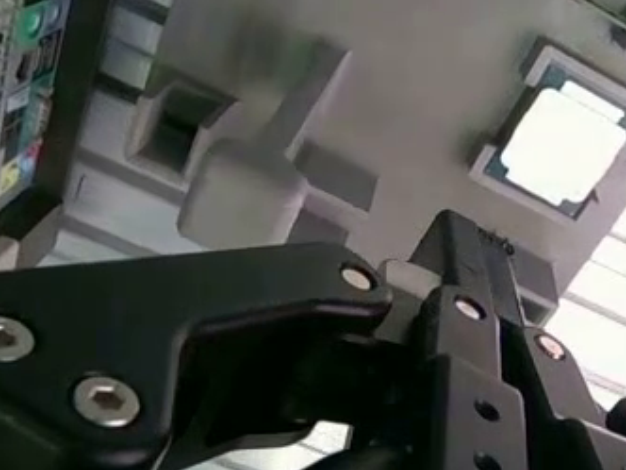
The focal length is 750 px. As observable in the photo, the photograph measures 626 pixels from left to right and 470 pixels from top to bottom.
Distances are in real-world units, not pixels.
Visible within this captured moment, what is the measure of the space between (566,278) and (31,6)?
255 millimetres

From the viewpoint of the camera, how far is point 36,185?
366 millimetres

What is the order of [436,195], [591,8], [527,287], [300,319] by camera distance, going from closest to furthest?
[300,319] → [591,8] → [527,287] → [436,195]

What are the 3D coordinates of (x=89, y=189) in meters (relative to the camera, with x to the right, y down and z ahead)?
(-0.108, -0.021, 0.383)

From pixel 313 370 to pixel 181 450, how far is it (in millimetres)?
22

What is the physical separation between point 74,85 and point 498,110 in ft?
0.60

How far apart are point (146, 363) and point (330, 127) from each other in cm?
26.6

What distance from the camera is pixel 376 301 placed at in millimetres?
113

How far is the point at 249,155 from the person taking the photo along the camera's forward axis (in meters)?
0.21

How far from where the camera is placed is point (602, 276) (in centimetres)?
35.6

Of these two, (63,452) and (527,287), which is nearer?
(63,452)

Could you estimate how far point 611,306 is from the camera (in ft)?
1.19

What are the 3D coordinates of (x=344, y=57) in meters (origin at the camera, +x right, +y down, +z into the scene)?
(0.014, -0.073, 0.316)

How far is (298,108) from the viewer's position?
0.25 metres

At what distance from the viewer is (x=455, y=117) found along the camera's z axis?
327 millimetres

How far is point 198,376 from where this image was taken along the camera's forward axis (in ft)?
0.32

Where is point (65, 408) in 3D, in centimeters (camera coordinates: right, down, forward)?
(-2.3, 1.6, 7.2)

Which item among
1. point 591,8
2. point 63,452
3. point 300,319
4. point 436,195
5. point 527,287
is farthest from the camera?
point 436,195

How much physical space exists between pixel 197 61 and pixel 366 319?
25.0 centimetres

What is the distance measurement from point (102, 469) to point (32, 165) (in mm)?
311

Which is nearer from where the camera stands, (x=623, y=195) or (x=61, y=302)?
(x=61, y=302)

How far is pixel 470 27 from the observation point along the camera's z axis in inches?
12.16

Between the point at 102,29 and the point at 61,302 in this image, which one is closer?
the point at 61,302
